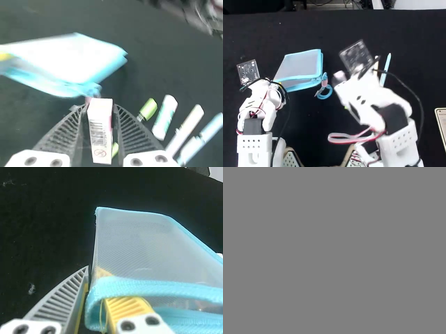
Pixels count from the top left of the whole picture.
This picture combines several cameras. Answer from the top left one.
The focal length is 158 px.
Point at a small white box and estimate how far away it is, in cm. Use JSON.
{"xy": [100, 130], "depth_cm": 12.4}
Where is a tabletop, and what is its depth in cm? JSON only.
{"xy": [52, 27], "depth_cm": 37.9}
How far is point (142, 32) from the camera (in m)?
0.396
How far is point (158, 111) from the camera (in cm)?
32.3
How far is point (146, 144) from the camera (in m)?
0.087
